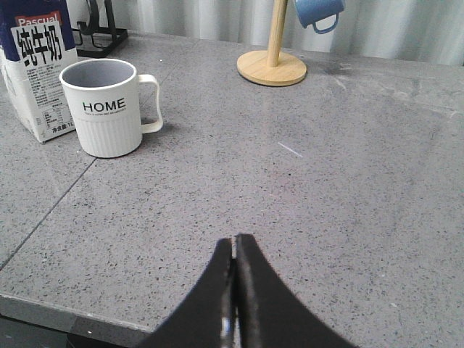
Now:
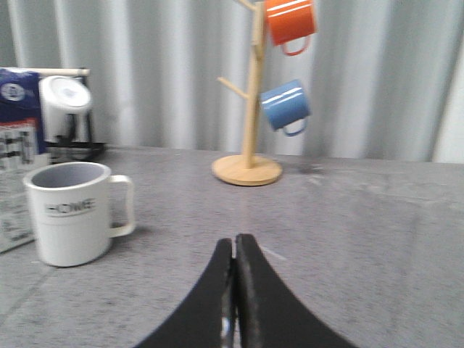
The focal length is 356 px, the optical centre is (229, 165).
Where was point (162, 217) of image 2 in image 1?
[187, 115]
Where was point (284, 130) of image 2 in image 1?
[314, 26]
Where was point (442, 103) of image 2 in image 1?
out of view
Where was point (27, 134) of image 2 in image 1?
[53, 28]
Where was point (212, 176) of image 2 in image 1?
[235, 73]
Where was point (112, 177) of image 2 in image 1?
[140, 77]
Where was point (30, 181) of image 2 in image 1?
[63, 79]
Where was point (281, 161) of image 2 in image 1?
[308, 58]
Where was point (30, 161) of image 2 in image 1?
[59, 56]
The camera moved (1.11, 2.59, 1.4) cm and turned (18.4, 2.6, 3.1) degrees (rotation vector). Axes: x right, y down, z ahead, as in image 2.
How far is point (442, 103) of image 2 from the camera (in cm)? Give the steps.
In image 1: out of view, so can't triangulate
Depth by eye ≈ 72.5 cm
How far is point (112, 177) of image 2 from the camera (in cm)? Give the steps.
In image 1: (140, 77)
Lens distortion: small
Without the rotation = (140, 77) rotated by (-18.4, -2.6, -3.1) degrees = (123, 198)
Shift in y = 198 - 177 = 21 px
Pixels from centre = 198 - 165 = 33 px
Depth = (focal length * move down - pixels from centre * move ahead) / shift = (356 * 2.59 - 33 * 1.4) / 21 = (922.04 - 46.2) / 21 = 875.84 / 21 = 41.7 cm
